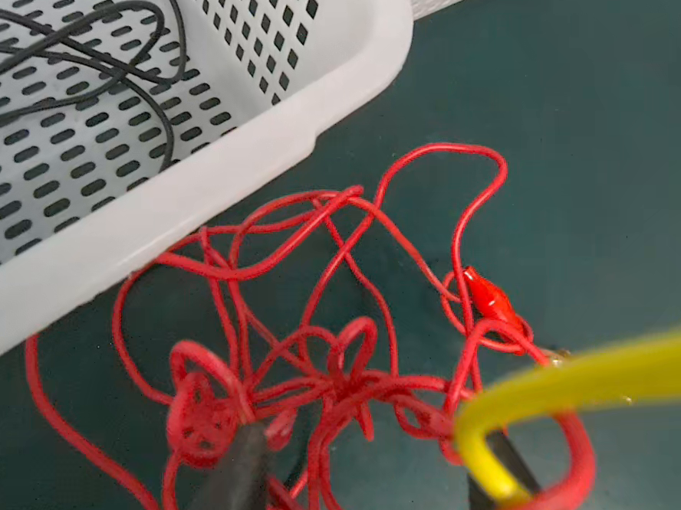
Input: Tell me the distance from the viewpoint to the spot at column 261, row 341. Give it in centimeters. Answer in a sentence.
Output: The distance between the lens and the spot at column 261, row 341 is 22.9 centimeters.
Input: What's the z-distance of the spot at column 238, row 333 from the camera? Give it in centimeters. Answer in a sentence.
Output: In camera coordinates, the spot at column 238, row 333 has a depth of 22.9 centimeters.
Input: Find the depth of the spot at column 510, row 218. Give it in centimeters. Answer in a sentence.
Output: The distance between the lens and the spot at column 510, row 218 is 26.5 centimeters.
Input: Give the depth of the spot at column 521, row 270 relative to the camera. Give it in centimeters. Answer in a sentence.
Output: The camera is separated from the spot at column 521, row 270 by 25.8 centimeters.
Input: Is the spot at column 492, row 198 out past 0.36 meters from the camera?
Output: no
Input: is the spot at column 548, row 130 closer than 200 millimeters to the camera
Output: no
